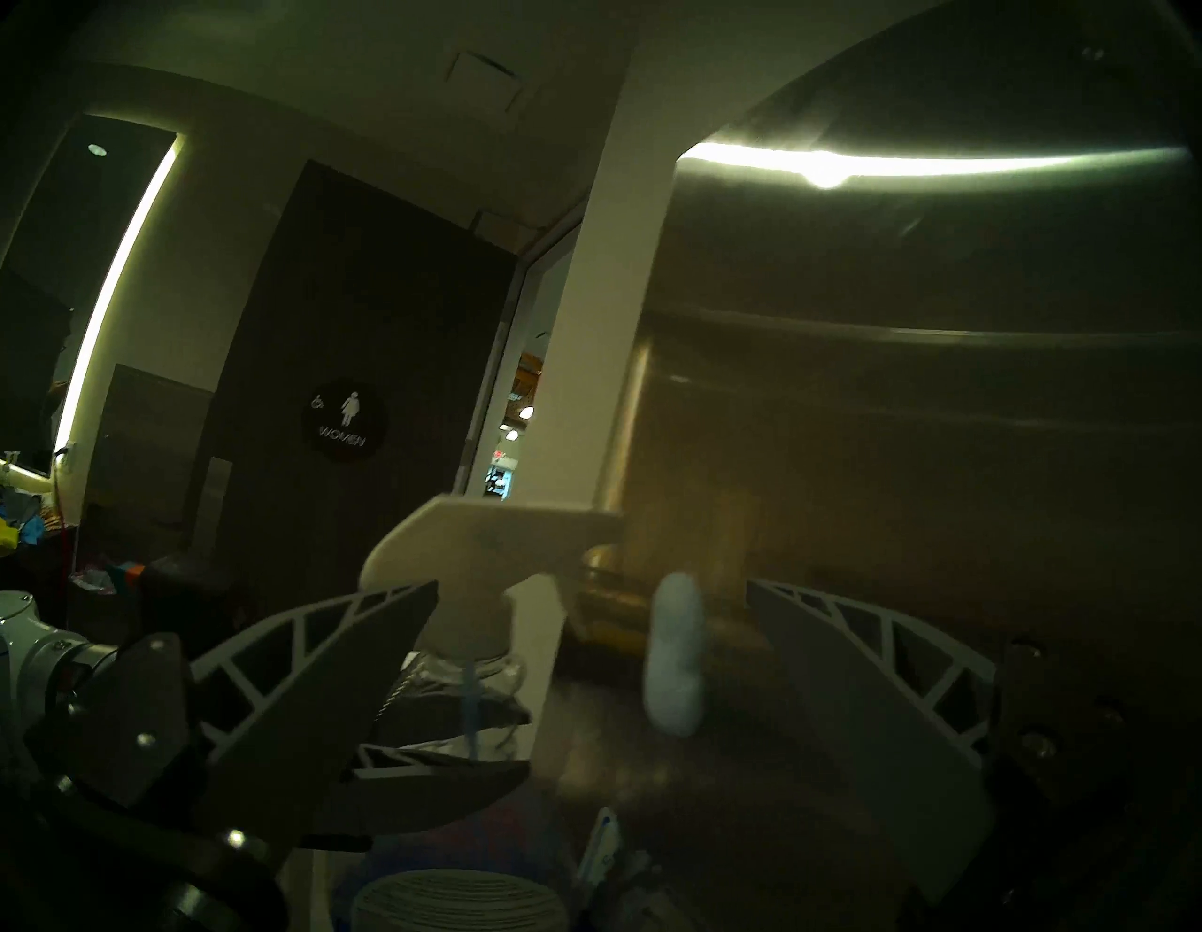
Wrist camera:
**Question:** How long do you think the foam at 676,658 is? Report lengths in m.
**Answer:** 0.07 metres

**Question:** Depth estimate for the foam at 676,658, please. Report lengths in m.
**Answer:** 0.19 metres

